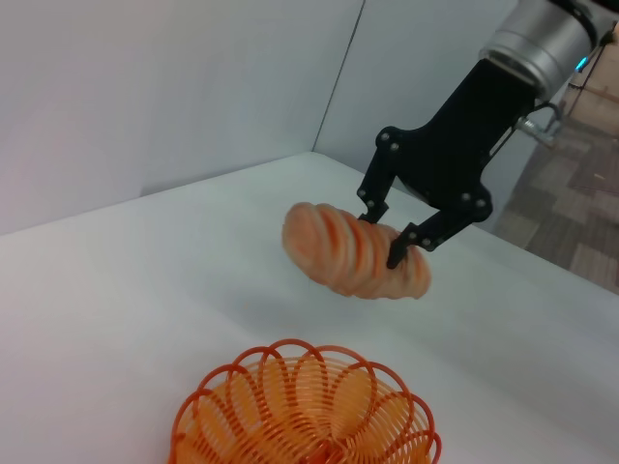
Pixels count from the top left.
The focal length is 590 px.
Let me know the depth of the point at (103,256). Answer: 487 millimeters
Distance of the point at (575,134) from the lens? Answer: 5224 millimeters
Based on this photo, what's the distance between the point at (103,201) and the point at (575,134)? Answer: 5406 millimeters
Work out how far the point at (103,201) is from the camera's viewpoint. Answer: 551 millimeters
